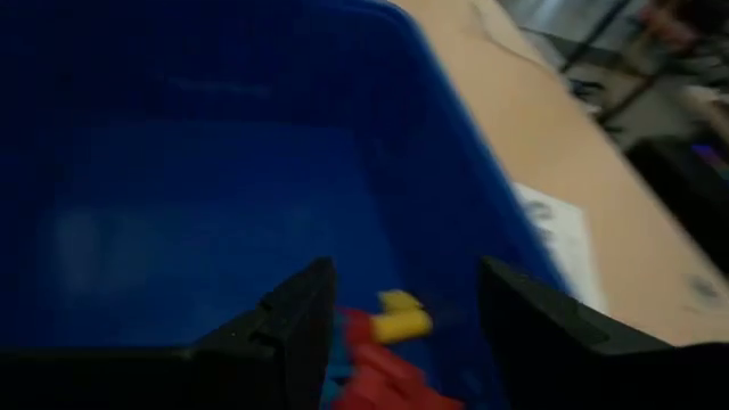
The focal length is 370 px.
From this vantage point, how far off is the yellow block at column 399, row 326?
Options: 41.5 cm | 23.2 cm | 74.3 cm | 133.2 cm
41.5 cm
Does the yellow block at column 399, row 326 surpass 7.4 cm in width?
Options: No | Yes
No
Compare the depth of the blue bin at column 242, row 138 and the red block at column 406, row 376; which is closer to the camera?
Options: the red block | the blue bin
the red block
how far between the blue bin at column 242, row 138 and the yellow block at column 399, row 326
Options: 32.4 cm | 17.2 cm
32.4 cm
